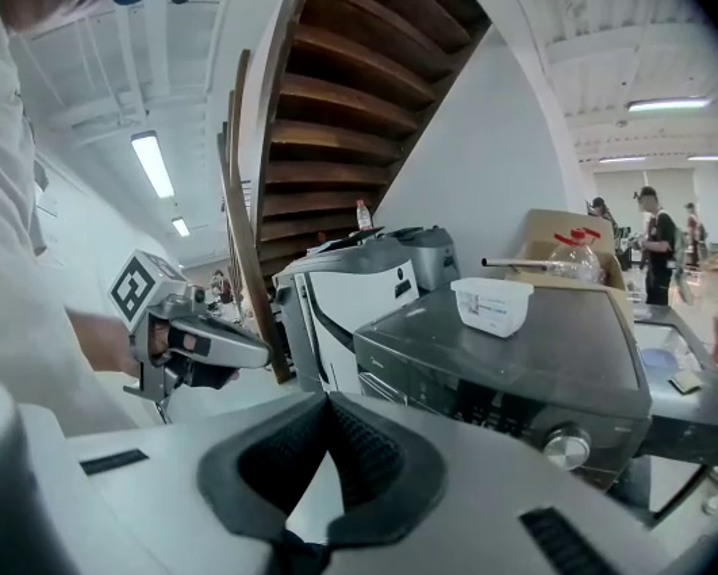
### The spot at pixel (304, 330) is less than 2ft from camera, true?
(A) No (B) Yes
A

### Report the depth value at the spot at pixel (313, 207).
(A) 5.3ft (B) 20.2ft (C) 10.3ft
A

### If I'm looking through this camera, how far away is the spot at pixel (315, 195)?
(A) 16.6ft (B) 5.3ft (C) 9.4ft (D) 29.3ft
B

